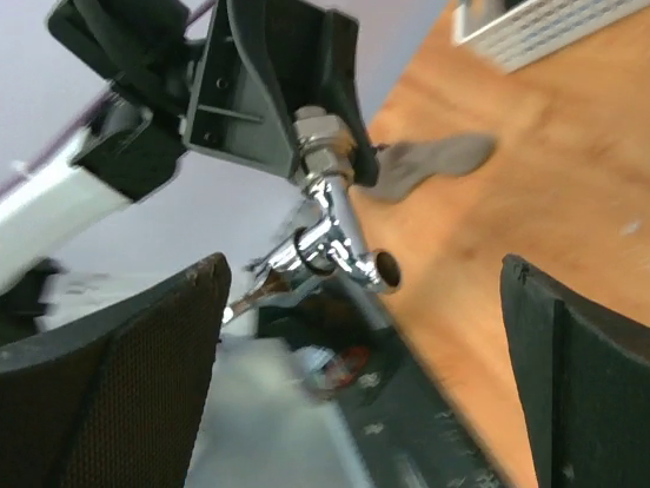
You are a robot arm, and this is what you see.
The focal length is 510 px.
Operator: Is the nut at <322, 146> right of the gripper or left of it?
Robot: It's left for the nut at <322, 146>.
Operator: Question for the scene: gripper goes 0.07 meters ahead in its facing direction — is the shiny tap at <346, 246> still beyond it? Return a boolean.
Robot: false
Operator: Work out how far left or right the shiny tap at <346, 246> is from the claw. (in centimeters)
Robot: Estimate: 1.1 centimeters left.
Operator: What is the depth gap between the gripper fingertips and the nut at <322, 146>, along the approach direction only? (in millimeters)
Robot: Something like 92 millimeters.
